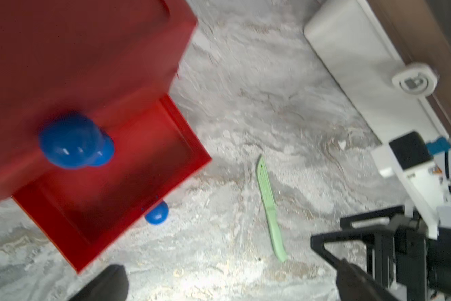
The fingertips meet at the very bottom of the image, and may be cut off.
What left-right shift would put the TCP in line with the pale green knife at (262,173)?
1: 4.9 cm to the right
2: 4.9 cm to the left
1
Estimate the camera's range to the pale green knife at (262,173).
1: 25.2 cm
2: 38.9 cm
2
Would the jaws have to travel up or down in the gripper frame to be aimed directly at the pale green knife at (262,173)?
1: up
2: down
2
